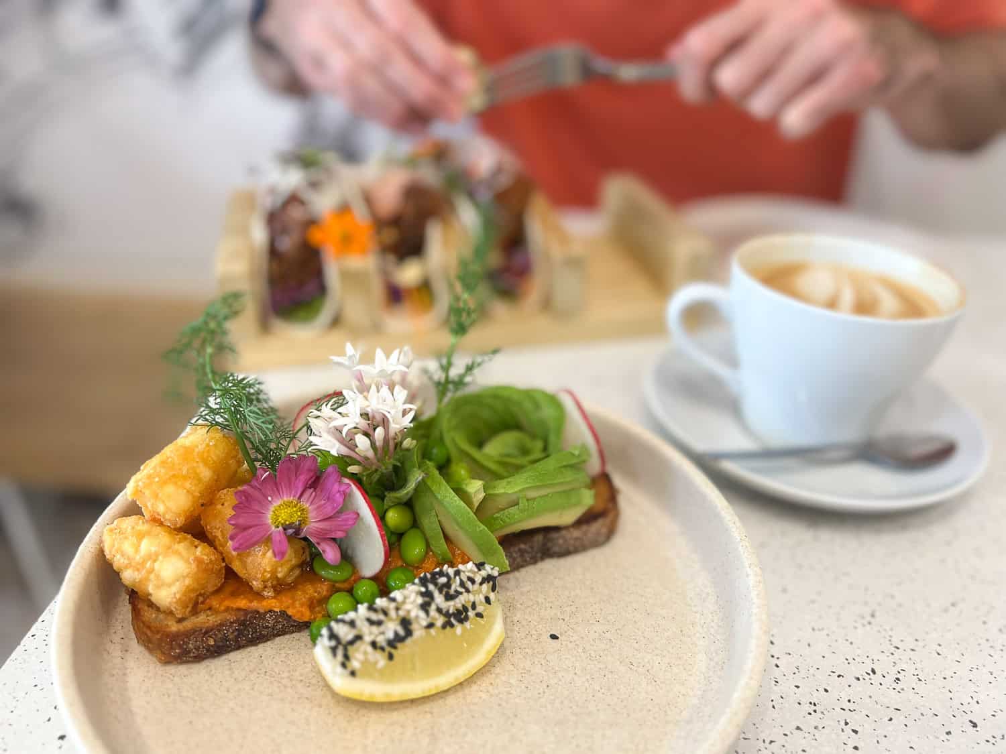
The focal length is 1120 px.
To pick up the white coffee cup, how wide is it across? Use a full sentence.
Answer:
The white coffee cup is roughly 9.0 centimeters across.
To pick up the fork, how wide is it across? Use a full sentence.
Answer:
The fork is roughly 2.4 centimeters across.
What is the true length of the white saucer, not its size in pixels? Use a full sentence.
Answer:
At full length, the white saucer measures close to 15.3 centimeters.
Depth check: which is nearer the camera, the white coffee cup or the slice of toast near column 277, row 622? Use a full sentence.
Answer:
Weighing the white coffee cup against the slice of toast near column 277, row 622 for camera distance, the nearer is the slice of toast.
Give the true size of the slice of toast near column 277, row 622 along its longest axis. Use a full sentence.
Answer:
Lengthwise, the slice of toast near column 277, row 622 comes in at around 16.9 centimeters.
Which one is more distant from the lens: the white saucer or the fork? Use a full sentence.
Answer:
For the white saucer versus the fork, the deeper object is the fork.
